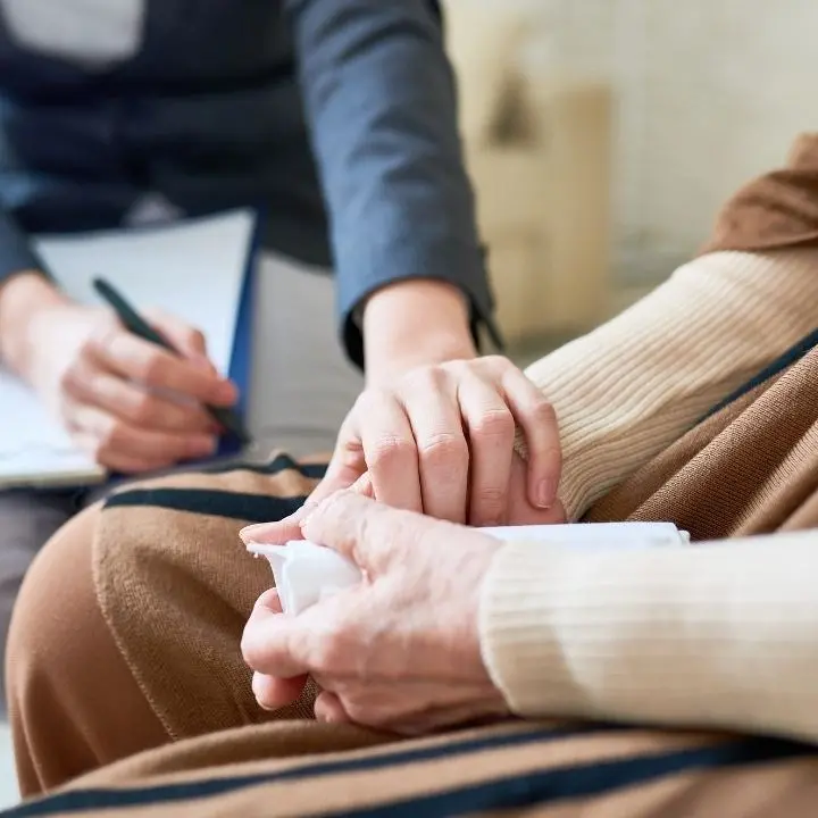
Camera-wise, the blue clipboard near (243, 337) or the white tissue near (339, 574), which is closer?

white tissue

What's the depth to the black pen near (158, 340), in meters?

0.842

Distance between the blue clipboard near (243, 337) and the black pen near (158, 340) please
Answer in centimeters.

6.0

